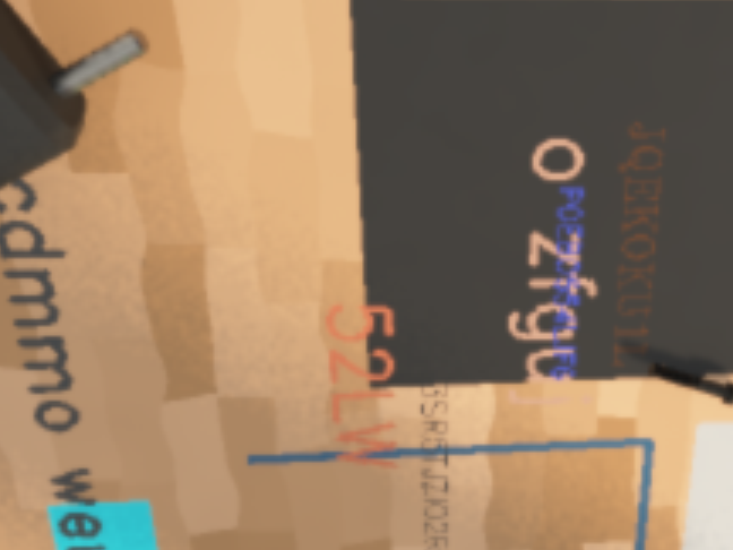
**Tell me the distance from the camera to the bolt seen at column 697, row 385. I need it in cm. Digits only.**
25.6

**Tell me the distance from the camera to the point at column 252, row 208. I need it in cm. Digits only.**
24.2

**Tell me the distance from the camera to the point at column 673, row 235. I need it in cm. Digits only.**
24.2

**Tell me the distance from the camera to the point at column 534, row 232. I need it in cm. Digits only.**
24.3

**Tell me the distance from the camera to the point at column 151, row 25. I need it in cm. Digits only.**
22.4

